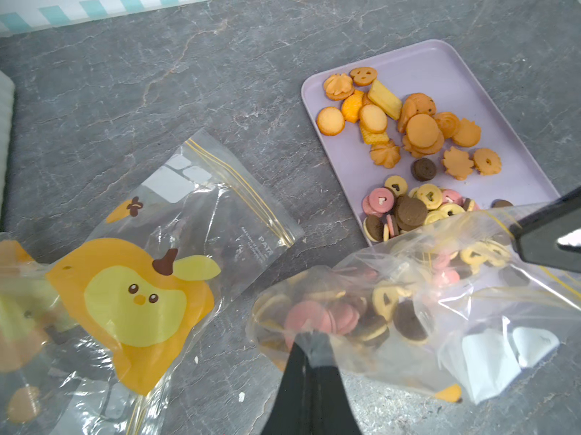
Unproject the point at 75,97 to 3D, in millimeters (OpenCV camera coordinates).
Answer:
(-302, -160, 367)

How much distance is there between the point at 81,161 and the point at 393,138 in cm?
42.1

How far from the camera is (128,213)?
234 millimetres

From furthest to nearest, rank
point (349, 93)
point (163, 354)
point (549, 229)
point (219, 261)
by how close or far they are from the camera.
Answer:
1. point (349, 93)
2. point (219, 261)
3. point (163, 354)
4. point (549, 229)

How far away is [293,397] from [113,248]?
0.21 metres

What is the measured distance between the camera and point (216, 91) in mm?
368

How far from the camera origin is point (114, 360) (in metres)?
0.21

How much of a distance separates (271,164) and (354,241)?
147 millimetres

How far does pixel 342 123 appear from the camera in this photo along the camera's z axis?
33.2cm

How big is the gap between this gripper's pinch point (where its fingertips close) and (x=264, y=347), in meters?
0.02

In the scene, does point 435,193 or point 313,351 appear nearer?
point 313,351

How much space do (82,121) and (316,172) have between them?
1.076 ft

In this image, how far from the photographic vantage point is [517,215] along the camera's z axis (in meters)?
0.12

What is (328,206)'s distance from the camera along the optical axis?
315mm

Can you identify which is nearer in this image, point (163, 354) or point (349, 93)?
point (163, 354)

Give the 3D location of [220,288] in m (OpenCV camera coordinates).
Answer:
(-0.072, 0.070, 0.268)

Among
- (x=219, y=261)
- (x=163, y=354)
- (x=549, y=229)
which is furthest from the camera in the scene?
(x=219, y=261)

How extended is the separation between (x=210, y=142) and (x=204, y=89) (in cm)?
11.6

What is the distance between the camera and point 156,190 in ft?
0.83

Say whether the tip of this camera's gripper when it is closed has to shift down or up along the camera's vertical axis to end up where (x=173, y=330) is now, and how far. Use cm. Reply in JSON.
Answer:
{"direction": "down", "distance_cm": 4.5}

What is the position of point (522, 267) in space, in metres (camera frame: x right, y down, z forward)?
(0.120, 0.024, 0.117)

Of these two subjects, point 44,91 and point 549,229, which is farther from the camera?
point 44,91

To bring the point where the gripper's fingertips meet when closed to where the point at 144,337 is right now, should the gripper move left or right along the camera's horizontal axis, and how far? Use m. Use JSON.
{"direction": "left", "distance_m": 0.126}

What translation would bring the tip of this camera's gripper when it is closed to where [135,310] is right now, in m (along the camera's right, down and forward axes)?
(-0.133, 0.022, 0.115)

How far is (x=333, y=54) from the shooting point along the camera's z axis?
0.39m

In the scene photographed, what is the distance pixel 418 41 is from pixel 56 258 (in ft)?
1.95

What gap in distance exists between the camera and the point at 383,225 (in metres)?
0.29
